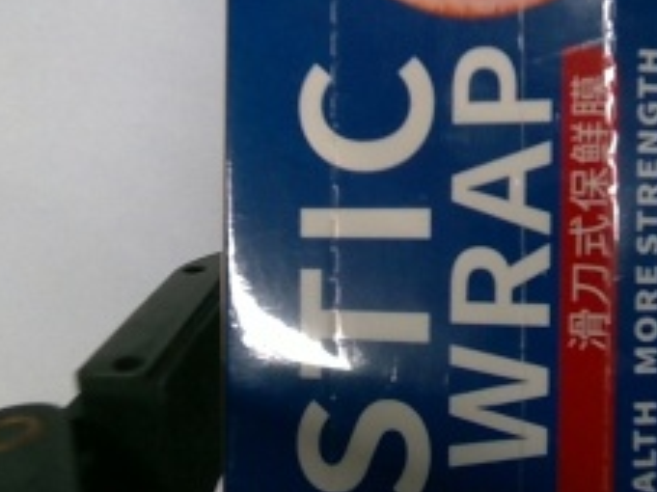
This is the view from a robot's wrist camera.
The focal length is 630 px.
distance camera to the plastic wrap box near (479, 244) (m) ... 0.062
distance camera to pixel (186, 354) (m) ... 0.069
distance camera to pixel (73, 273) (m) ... 0.135
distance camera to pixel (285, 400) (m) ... 0.067
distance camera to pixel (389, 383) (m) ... 0.064
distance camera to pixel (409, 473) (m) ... 0.064
